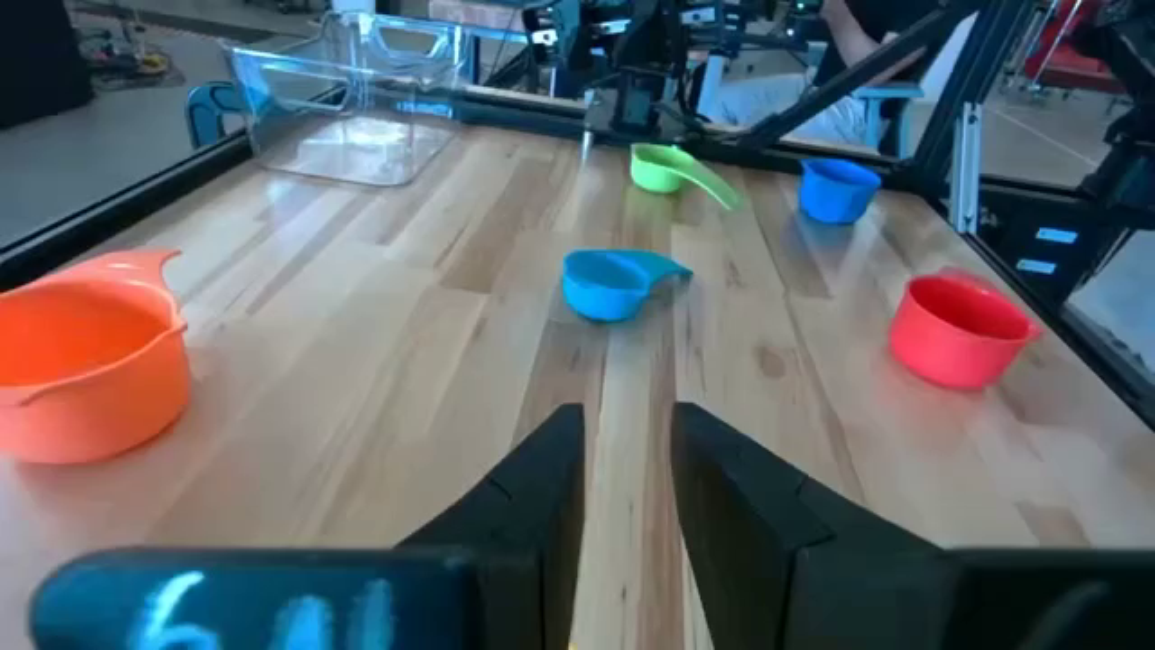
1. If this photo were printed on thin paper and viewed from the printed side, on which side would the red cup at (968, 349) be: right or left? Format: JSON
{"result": "right"}
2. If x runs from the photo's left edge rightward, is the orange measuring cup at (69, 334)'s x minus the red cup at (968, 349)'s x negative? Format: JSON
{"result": "yes"}
